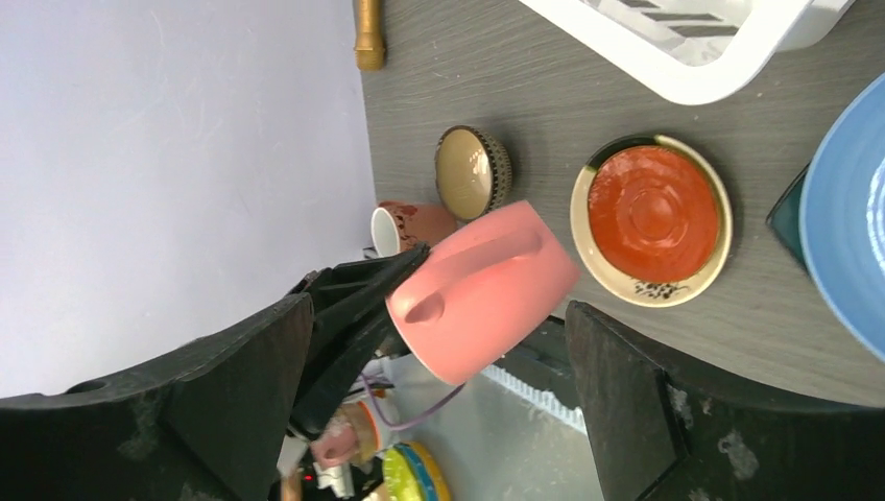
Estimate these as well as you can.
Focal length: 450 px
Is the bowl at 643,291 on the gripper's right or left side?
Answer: right
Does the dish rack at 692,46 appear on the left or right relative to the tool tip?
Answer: right
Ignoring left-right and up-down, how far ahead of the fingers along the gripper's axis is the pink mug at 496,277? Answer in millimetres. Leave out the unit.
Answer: 65
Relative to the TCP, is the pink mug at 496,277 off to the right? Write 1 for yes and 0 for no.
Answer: 1
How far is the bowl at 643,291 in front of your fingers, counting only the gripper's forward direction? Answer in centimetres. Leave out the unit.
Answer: 14.9
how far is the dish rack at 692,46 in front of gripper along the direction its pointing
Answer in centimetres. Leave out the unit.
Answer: 15.1
